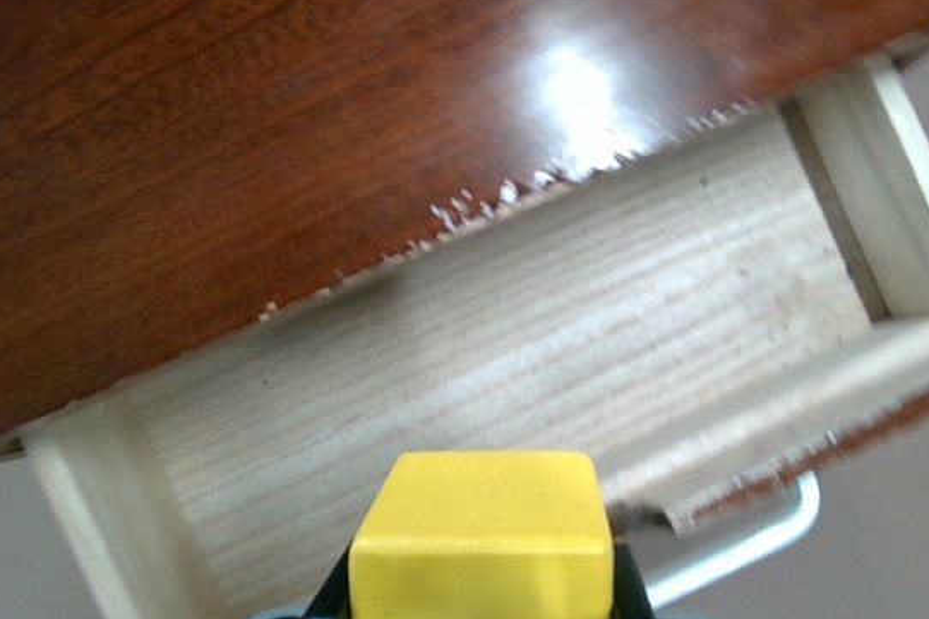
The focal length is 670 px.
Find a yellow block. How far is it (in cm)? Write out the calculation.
Location: (484, 558)
Edges: (352, 599), (611, 599)
Apparent span = 611 − 352 = 259 px
Physical span ≈ 5.0 cm
Depth = focal length × physical span ÷ apparent span = 670 × 5.0 ÷ 259 = 12.9 cm
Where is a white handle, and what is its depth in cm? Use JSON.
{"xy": [784, 527], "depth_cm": 24.8}
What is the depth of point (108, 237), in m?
0.184
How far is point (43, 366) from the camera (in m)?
0.182
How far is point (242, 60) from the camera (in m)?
0.187
